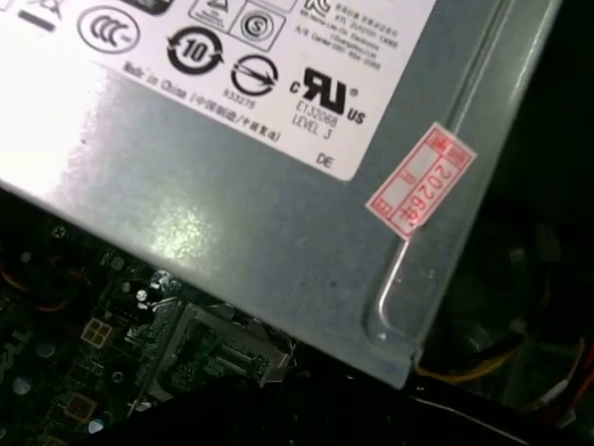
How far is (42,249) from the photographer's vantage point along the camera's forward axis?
0.182 metres

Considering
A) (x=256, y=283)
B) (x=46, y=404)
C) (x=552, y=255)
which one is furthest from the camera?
(x=552, y=255)

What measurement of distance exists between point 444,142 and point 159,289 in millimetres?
161

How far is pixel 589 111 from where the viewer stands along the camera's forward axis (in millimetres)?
121

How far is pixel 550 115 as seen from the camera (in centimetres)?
13.2

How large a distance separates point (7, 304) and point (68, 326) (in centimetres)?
2.9

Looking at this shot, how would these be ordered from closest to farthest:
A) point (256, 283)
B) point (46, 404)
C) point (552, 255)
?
1. point (256, 283)
2. point (46, 404)
3. point (552, 255)

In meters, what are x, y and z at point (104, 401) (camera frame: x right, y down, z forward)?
(-0.084, 0.078, 0.172)

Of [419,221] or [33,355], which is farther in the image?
[33,355]

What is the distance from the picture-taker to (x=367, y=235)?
0.047 meters

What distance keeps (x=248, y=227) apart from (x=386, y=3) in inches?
1.42

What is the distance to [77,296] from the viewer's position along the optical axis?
0.177 m

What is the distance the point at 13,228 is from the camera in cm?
17.4

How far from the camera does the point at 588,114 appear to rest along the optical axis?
12.3 centimetres

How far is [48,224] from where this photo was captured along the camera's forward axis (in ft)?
0.606

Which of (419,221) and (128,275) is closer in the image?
(419,221)

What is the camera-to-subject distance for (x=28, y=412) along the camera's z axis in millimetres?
169

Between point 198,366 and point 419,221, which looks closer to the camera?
point 419,221

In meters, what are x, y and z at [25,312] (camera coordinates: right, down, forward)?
(-0.122, 0.040, 0.177)

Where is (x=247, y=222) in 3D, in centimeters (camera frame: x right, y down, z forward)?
(-0.6, 0.0, 4.7)

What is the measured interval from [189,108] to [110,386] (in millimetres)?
166

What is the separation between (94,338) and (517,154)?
0.192 meters
